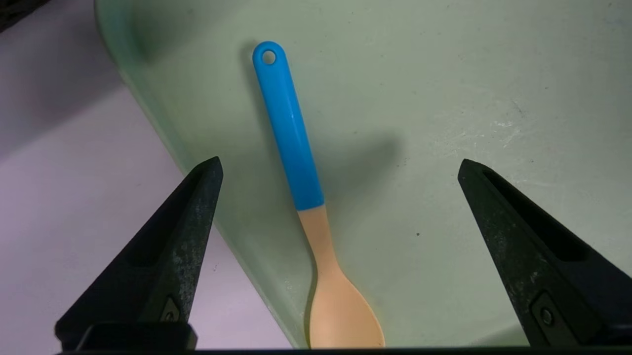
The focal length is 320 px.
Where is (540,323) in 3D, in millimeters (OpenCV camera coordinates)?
(56, 36, 79)

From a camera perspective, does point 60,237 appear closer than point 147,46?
No

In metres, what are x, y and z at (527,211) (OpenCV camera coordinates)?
(0.061, 0.009, 0.091)

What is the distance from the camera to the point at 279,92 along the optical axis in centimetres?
13.5

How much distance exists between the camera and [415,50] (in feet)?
0.487

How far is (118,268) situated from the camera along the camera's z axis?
7.3 centimetres

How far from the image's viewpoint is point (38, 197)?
17.0 centimetres

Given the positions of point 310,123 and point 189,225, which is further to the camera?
point 310,123

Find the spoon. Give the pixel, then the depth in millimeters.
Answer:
[296,162], 145 millimeters

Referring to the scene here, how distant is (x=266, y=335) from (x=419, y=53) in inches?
6.89

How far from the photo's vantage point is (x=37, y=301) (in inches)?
7.26

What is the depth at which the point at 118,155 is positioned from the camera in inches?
6.45

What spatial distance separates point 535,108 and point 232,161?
15.2 centimetres

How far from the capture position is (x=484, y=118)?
0.156 meters

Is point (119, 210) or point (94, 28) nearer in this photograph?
point (94, 28)

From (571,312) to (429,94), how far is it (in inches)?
4.32

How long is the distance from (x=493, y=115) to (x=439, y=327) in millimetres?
121

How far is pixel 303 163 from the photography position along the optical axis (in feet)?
0.476
